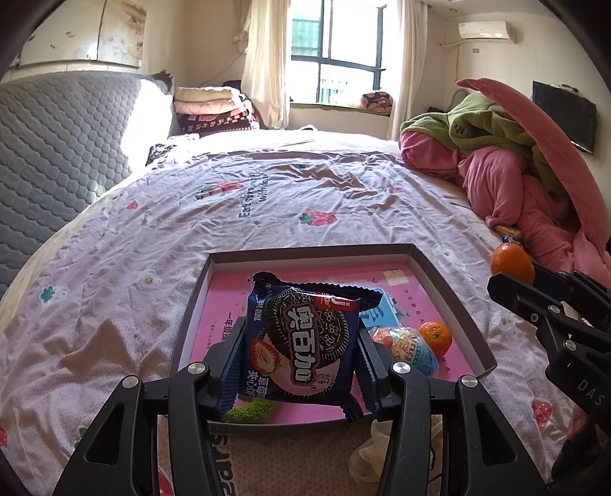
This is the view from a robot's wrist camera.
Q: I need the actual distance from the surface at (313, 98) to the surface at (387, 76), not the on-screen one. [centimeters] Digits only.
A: 113.3
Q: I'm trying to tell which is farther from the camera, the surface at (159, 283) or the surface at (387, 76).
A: surface at (387, 76)
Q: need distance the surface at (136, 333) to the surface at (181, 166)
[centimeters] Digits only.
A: 68.8
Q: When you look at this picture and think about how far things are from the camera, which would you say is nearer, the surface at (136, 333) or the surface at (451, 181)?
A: surface at (136, 333)
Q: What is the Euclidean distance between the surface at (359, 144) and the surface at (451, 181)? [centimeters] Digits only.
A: 52.5
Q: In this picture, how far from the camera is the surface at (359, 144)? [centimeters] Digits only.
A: 107.9
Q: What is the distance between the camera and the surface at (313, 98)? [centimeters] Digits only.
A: 277.5
